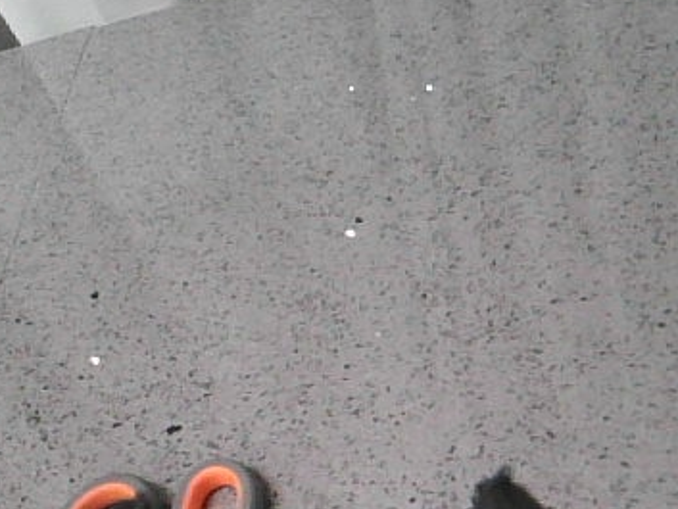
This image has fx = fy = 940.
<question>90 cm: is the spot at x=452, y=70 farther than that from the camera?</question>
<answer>no</answer>
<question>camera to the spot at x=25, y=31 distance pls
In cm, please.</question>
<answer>The estimated depth of the spot at x=25, y=31 from the camera is 64.8 cm.</answer>
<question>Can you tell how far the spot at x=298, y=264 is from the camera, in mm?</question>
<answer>Along the camera's viewing axis, the spot at x=298, y=264 is 398 mm out.</answer>
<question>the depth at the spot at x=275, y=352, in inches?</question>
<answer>The spot at x=275, y=352 appears at a camera distance of 14.3 in.</answer>
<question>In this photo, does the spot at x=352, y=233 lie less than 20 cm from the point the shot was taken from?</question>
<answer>no</answer>
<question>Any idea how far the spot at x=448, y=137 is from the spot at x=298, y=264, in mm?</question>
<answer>Measured in 3D, the distance from the spot at x=448, y=137 to the spot at x=298, y=264 is 94 mm.</answer>
